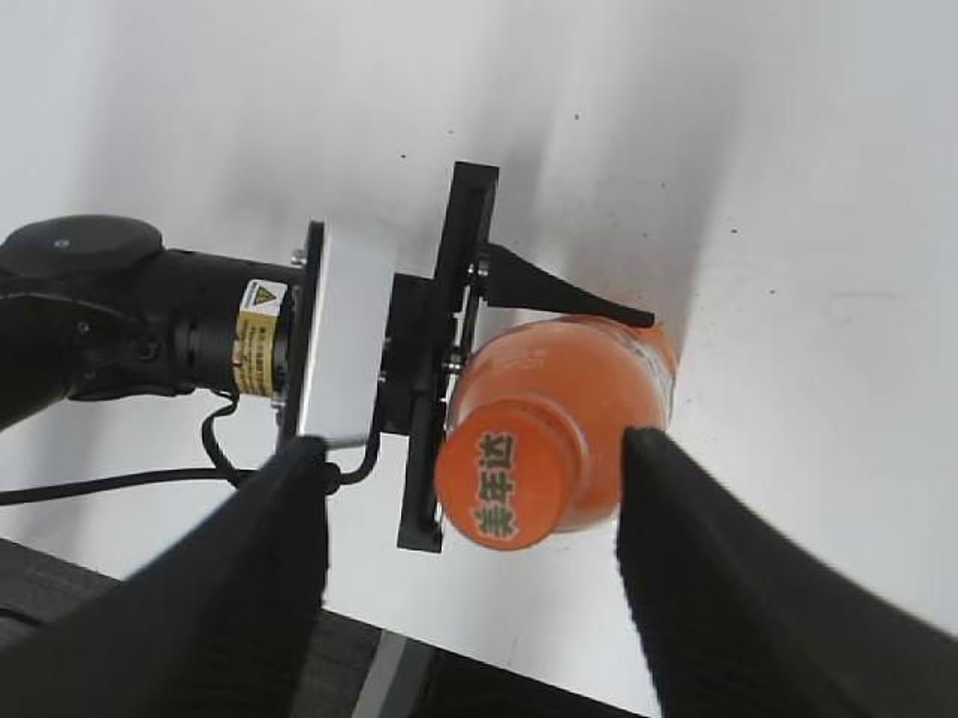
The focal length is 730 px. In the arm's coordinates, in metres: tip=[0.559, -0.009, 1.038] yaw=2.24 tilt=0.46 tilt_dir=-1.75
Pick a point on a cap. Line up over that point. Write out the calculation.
Cap: at (503, 480)
Going straight down, the gripper lands at: (514, 447)
Error right in the picture ~ -0.002 m
Error up in the picture ~ -0.007 m
Picture right, in the arm's axes = (cos(yaw), sin(yaw)) = (cos(2.24), sin(2.24)) = (-0.620, 0.784)
Picture up, in the arm's axes = (-sin(yaw), cos(yaw)) = (-0.784, -0.620)
Move = error right * picture right + error up * picture up = -0.002 * (-0.620, 0.784) + (-0.007) * (-0.784, -0.620) = (0.007, 0.003) m
New position = tip + move = (0.559, -0.009) + (0.007, 0.003) = (0.566, -0.006) m
Length of the move = sqrt(0.007**2 + 0.003**2) = 0.008 m
Lined up already (within 0.02 m)? 0.008 < 0.02, so yes
